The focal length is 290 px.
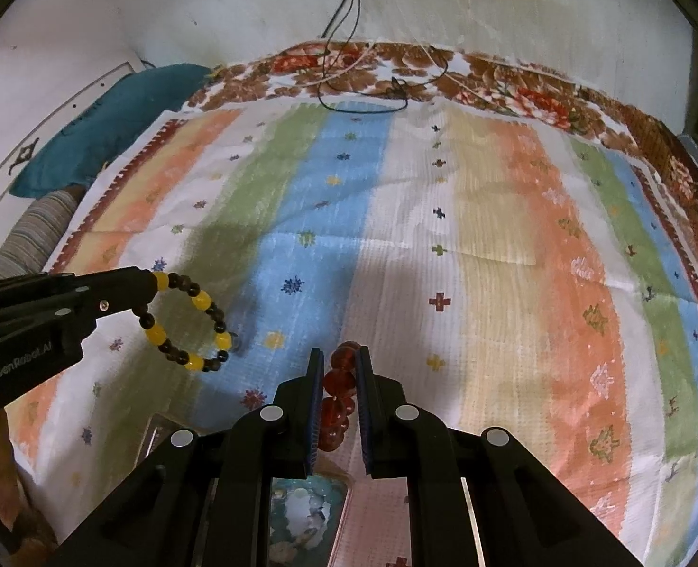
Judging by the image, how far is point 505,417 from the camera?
19.5 cm

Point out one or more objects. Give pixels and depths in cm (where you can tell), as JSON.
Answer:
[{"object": "yellow-and-black bracelet", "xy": [188, 323]}, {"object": "striped cloth", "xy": [440, 224], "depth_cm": 31.1}]

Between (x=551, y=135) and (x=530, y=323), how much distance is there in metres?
0.475

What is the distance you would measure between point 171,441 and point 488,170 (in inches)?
17.91

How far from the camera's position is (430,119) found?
0.457m

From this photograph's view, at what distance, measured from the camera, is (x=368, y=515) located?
0.162 metres

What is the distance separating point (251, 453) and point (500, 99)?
75.7 cm

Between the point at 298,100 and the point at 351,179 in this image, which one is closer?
the point at 351,179

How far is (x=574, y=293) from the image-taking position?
0.250 meters

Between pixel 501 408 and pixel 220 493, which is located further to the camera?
pixel 501 408

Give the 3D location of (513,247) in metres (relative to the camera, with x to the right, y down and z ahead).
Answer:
(0.183, -0.040, 0.288)

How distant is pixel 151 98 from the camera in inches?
22.05

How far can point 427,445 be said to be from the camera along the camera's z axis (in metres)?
0.064

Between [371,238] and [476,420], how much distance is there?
20.6cm

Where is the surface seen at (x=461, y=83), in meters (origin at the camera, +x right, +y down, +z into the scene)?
(0.271, -0.480, 0.542)

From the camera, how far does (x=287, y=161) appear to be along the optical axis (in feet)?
1.354

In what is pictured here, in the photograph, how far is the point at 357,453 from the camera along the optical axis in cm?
19.4
